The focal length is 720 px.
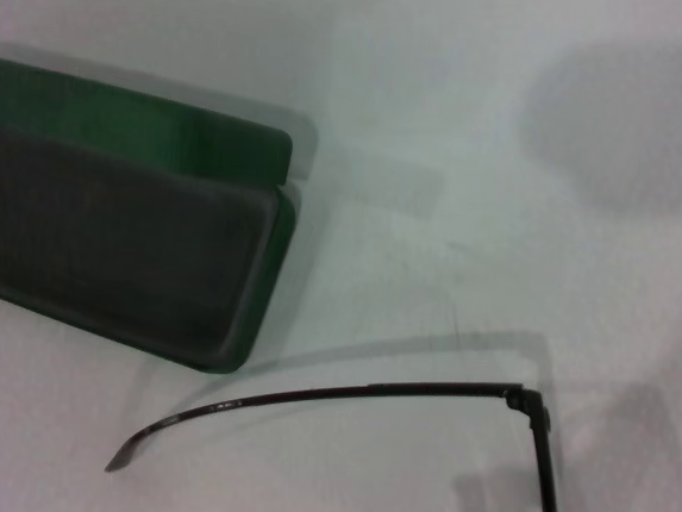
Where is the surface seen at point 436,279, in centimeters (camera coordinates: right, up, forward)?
(3.2, -0.8, 23.8)

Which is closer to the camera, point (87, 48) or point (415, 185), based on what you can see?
point (415, 185)

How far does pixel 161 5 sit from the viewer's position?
0.293 m

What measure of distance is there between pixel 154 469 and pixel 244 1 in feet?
0.579

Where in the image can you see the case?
[114,249]

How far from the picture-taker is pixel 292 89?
27.0cm

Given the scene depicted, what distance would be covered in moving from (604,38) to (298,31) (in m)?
0.110

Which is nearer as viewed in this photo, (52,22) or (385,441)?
(385,441)

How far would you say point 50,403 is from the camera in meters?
0.267

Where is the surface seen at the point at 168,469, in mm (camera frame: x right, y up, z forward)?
(-58, -72, 247)

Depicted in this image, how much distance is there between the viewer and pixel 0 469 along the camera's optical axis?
10.54 inches

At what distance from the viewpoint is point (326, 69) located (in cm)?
26.8

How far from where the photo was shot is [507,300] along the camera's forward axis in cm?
23.0

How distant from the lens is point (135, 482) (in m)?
0.250

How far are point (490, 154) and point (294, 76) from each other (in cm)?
8.1

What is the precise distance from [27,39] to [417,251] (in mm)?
187

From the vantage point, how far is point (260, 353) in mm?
247
